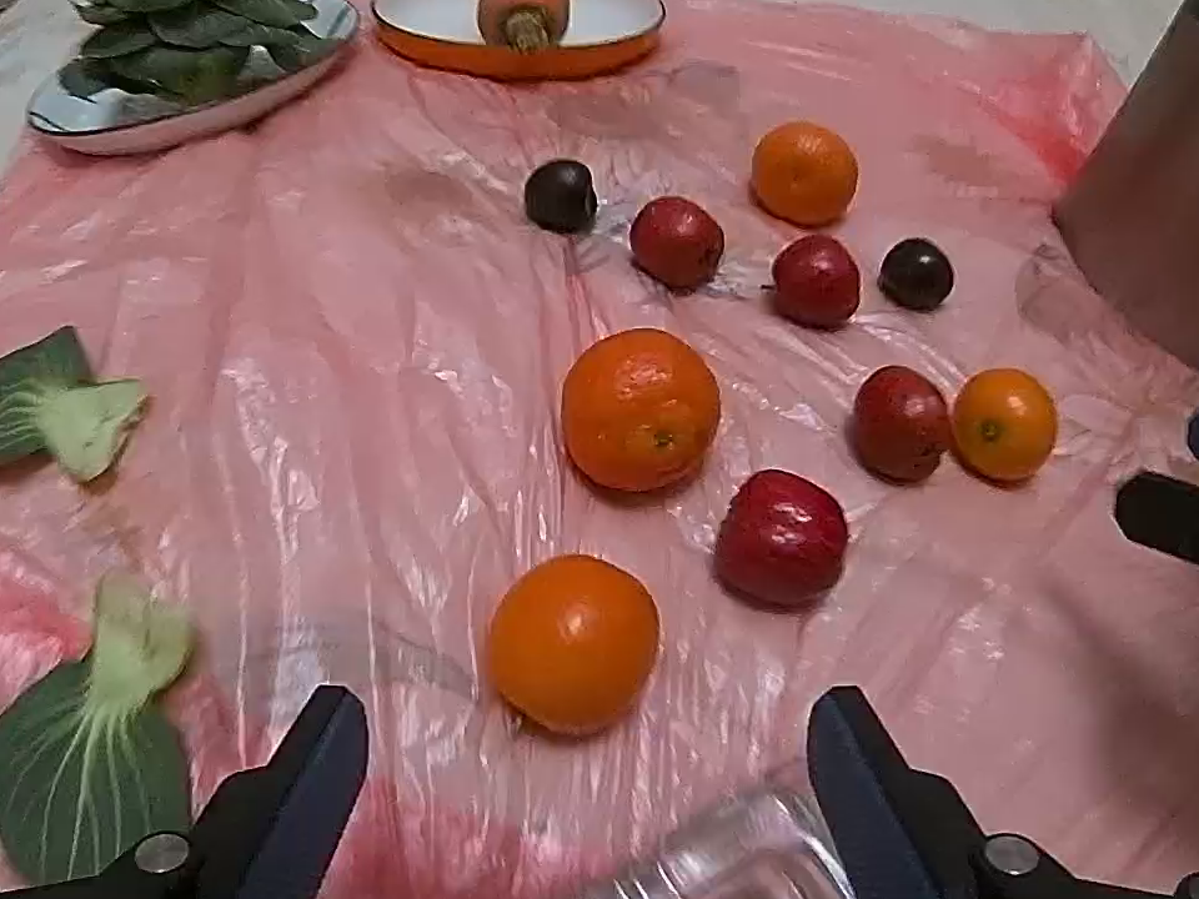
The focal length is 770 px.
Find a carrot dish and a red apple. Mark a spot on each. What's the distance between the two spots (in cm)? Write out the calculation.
Carrot dish: at (516, 19), depth ≈ 32.3 cm
Red apple: at (781, 537), depth ≈ 18.5 cm
Gap across the image ≈ 25.8 cm
Depth gap = 32.3 − 18.5 = 13.8 cm
Total distance = √(gap across the image² + depth gap²) = √(25.8² + 13.8²) = 29.3 cm
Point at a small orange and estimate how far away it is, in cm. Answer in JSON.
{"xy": [1003, 425], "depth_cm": 21.3}
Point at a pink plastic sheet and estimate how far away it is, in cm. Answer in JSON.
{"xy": [354, 356], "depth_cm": 22.0}
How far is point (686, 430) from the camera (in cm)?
19.9
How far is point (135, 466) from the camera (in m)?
0.19
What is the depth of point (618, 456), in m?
0.20
